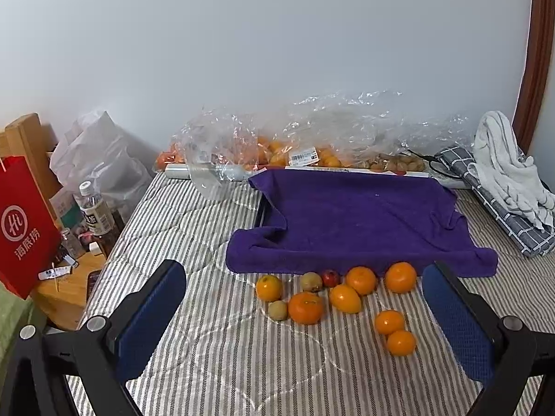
Looking at the orange fruit at [305, 305], how wide is it in m? -> 0.040
